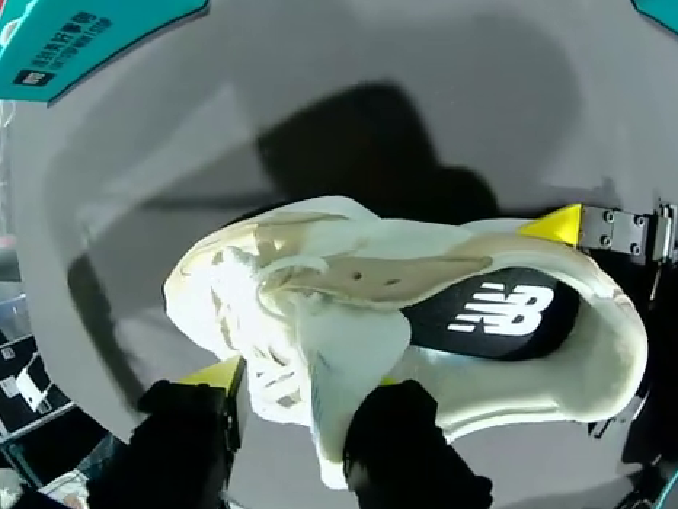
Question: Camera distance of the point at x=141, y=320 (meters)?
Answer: I'd say 0.286 m.

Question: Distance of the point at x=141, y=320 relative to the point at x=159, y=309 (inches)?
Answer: That's roughly 1.7 in.

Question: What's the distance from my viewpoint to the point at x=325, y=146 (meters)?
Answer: 0.198 m from the camera.

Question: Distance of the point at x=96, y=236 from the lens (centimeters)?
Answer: It's 28.5 cm away.

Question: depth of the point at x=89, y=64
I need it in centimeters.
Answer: Looks like 22.7 cm.

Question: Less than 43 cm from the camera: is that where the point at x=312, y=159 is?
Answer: yes

